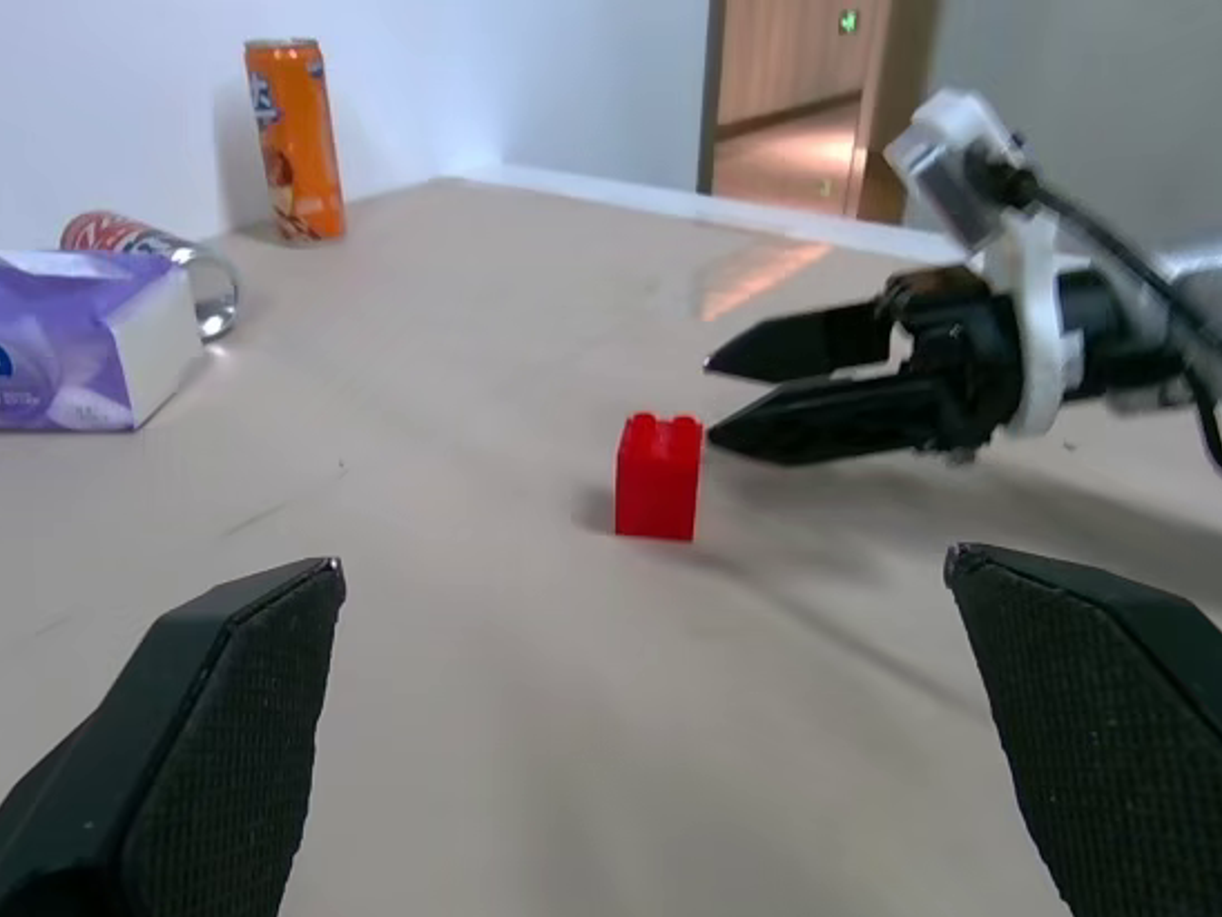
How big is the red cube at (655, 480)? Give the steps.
Actual size ≈ 4.6 cm
Opposite edges: (650, 539), (662, 417)
Size in the image = √((662 − 650)² + (539 − 417)²) = 123 px
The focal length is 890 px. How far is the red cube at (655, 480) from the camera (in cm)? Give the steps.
Depth = focal length × actual size ÷ size in the image = 890 × 4.6 ÷ 123 = 33.3 cm
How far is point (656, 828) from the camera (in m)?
0.228
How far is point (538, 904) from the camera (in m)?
0.210
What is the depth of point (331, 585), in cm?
9.8
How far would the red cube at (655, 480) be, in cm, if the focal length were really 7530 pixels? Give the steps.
Depth = focal length × actual size ÷ size in the image = 7530 × 4.6 ÷ 123 = 281.6 cm
